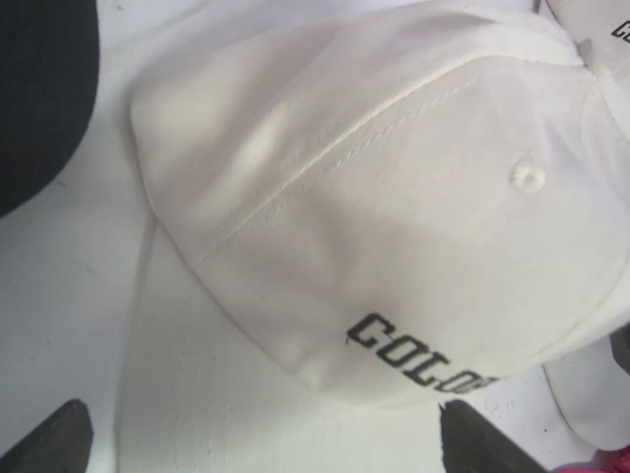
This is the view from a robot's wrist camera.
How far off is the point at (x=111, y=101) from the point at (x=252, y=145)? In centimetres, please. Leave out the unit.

6.3

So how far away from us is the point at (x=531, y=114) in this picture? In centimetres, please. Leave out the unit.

9.9

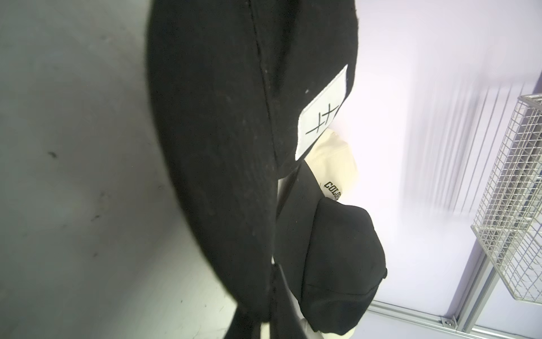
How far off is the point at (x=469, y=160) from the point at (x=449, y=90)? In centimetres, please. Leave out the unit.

14.9

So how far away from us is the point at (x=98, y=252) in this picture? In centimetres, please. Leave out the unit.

7.8

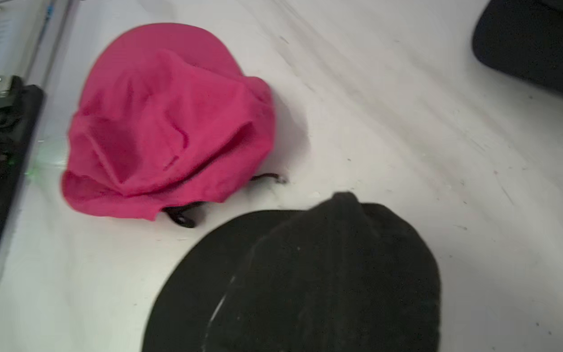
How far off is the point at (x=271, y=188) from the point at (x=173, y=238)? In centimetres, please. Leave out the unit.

9.4

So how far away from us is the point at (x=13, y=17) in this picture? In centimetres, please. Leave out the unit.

47.5

